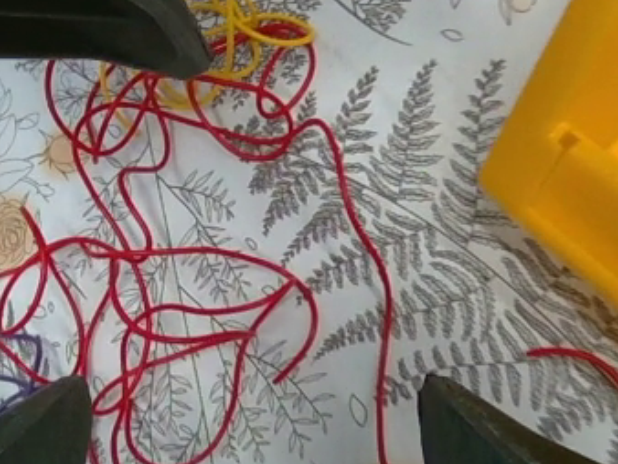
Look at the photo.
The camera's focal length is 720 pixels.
How far is point [470, 116] from where the picture was taken? About 21.7 cm
Which lies at the greater depth: point [229, 70] or point [578, 28]? Point [229, 70]
From where the camera stands, is point [549, 95] or point [28, 170] closer? Point [549, 95]
